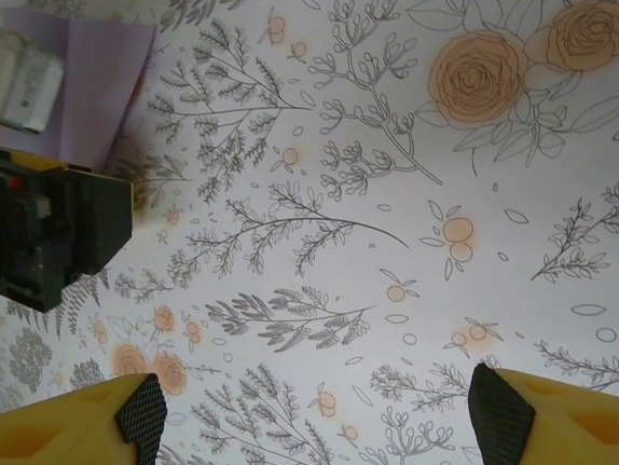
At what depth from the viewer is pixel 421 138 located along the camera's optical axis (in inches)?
7.49

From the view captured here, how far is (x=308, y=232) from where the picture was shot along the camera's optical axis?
8.79 inches

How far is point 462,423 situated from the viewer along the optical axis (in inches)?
7.61

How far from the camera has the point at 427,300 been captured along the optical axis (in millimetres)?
196

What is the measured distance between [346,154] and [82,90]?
0.218 meters

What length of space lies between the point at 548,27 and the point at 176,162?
20.9cm

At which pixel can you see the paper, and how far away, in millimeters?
(100,68), 293 millimeters

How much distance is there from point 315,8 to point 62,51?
8.45 inches

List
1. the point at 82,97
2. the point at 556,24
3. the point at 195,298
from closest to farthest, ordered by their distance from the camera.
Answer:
the point at 556,24
the point at 195,298
the point at 82,97

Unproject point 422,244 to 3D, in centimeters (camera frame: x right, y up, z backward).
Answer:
(5.2, -0.5, -19.4)

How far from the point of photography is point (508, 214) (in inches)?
6.90

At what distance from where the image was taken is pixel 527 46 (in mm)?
166

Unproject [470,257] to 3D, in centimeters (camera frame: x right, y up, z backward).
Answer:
(7.1, -1.1, -18.4)

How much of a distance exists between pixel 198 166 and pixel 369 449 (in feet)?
0.610

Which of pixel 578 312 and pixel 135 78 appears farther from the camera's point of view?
pixel 135 78

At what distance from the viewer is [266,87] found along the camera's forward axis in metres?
0.228

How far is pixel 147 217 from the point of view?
284 millimetres

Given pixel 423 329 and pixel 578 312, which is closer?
pixel 578 312
